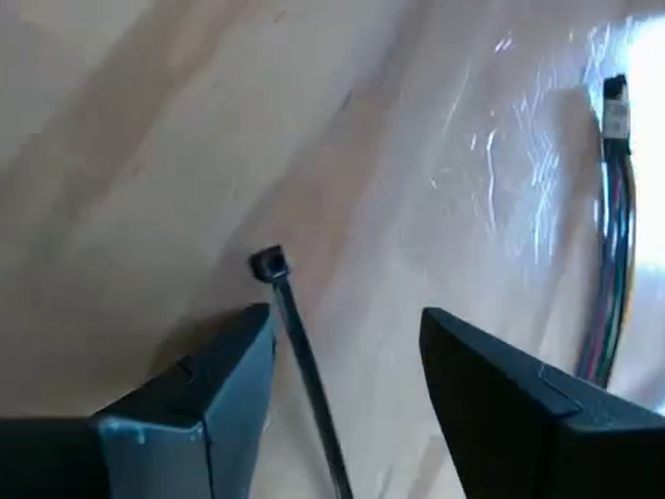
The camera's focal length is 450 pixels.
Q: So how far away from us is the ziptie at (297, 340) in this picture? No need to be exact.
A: 0.11 m.
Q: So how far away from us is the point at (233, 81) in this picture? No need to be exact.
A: 0.10 m.
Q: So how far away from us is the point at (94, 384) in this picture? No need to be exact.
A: 0.08 m.
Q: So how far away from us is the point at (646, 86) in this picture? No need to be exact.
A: 0.23 m.
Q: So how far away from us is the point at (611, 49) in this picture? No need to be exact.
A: 0.21 m.
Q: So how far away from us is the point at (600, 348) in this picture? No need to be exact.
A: 0.20 m.
